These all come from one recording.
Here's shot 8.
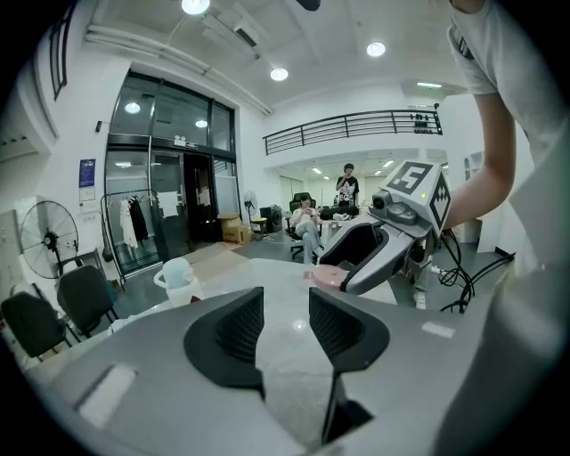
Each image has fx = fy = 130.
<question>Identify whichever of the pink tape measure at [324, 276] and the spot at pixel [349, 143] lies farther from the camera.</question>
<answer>The spot at pixel [349, 143]</answer>
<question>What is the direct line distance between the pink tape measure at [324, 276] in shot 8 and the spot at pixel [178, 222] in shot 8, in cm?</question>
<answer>Roughly 350 centimetres</answer>
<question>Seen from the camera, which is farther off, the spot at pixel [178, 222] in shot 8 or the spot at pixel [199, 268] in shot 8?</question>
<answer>The spot at pixel [178, 222] in shot 8</answer>
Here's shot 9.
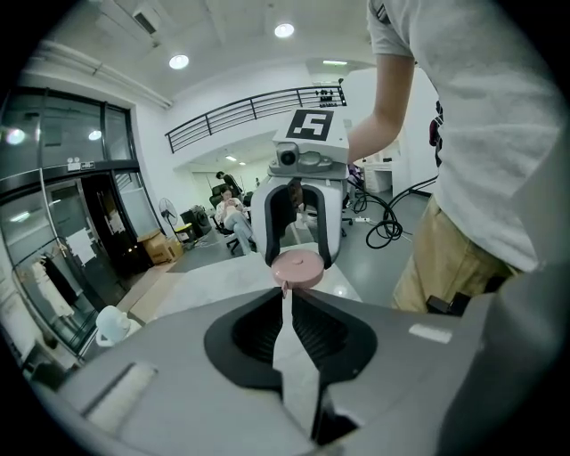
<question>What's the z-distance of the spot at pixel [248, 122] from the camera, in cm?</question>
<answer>Roughly 340 centimetres</answer>
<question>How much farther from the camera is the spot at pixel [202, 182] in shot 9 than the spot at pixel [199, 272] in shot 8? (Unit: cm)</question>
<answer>335 centimetres</answer>
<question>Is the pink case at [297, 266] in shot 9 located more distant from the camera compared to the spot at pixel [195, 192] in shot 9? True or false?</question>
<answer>False</answer>
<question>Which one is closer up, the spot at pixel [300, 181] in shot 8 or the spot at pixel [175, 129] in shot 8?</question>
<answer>The spot at pixel [175, 129] in shot 8</answer>
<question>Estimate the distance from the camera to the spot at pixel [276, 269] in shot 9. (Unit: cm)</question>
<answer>Roughly 12 centimetres</answer>
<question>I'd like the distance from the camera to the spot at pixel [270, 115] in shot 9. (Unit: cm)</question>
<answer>Roughly 347 centimetres</answer>
